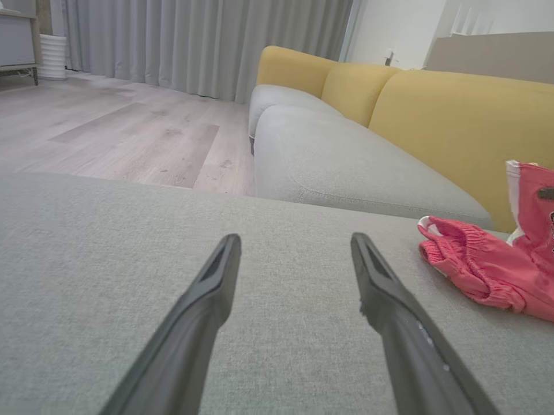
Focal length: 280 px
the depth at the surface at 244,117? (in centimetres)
276.1cm
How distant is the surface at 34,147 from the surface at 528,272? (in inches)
66.4in
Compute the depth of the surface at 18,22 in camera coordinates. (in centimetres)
197.6cm
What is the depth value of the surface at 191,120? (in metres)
2.254m
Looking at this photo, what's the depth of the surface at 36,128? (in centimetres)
148.6cm
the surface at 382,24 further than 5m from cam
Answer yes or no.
No
